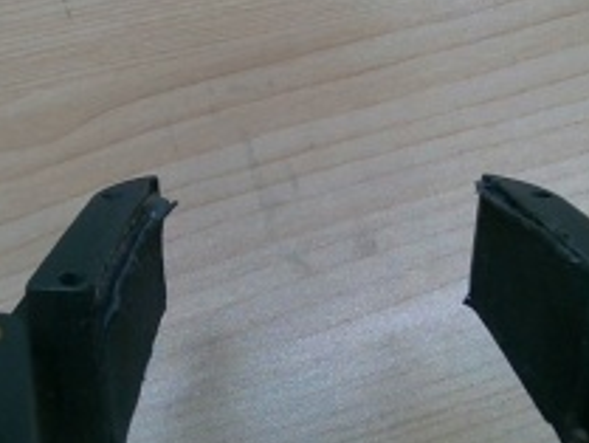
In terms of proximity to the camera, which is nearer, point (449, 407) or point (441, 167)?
point (449, 407)

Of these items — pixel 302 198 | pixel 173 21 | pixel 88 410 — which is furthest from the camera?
pixel 173 21

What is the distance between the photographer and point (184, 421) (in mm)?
133

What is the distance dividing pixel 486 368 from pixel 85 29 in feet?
0.47

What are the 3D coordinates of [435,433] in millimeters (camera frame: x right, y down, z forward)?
(29, 44, 133)

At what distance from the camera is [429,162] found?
16.0cm

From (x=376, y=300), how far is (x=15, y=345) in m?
0.09

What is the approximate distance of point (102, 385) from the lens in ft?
0.23

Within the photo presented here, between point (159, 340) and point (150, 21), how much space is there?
97 millimetres

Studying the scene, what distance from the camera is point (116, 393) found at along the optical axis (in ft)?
0.25

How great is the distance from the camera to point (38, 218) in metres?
0.15

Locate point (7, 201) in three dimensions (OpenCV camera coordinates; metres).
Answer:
(-0.075, -0.005, 0.154)

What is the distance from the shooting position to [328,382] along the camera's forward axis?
0.14 meters

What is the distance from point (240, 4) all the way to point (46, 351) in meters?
0.14

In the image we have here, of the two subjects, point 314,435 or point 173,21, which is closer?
point 314,435

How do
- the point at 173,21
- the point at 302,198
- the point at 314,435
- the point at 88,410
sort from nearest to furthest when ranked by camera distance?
the point at 88,410
the point at 314,435
the point at 302,198
the point at 173,21

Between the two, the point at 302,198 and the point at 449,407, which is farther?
the point at 302,198

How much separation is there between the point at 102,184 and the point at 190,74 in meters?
0.04

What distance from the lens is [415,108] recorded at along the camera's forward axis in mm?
167

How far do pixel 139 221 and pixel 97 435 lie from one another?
3.0cm

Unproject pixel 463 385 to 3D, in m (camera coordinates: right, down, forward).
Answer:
(0.036, 0.035, 0.137)

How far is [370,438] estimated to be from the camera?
13.2cm

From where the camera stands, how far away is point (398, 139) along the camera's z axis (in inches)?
6.42
